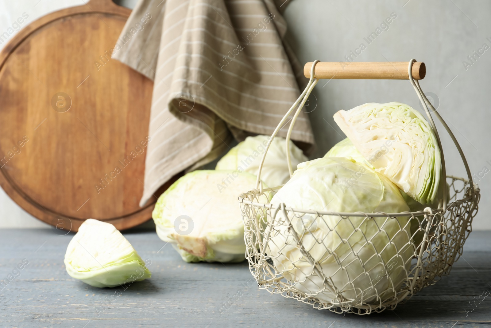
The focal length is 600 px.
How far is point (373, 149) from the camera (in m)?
0.662
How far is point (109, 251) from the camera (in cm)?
75.7
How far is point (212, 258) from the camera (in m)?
0.877
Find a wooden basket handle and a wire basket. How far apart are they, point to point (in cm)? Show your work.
Wooden basket handle: at (366, 70), depth ≈ 65.7 cm
Wire basket: at (359, 258), depth ≈ 61.2 cm
Gap across the image ≈ 19.9 cm
Depth gap = 65.7 − 61.2 = 4.5 cm
Total distance = √(gap across the image² + depth gap²) = √(19.9² + 4.5²) = 20.4 cm
